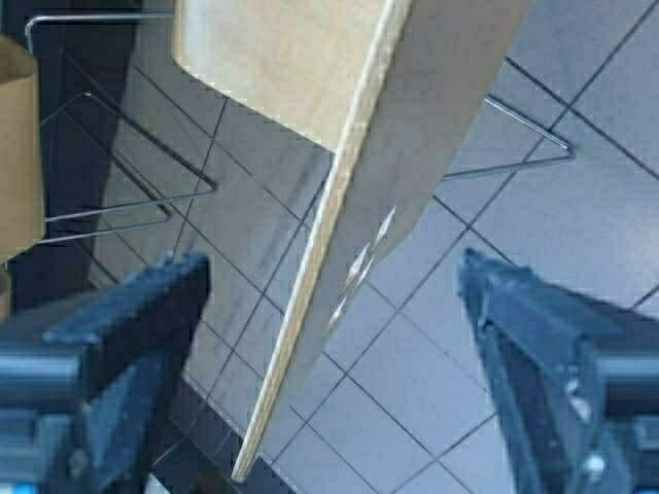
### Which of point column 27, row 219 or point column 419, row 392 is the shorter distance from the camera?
Point column 27, row 219.

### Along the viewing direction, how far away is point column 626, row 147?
Approximately 97 centimetres.

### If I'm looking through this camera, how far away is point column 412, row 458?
Approximately 156 centimetres.

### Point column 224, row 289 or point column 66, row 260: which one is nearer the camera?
Point column 224, row 289.

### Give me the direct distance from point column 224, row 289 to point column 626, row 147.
Approximately 101 centimetres.

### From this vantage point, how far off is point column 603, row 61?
Approximately 93 centimetres.

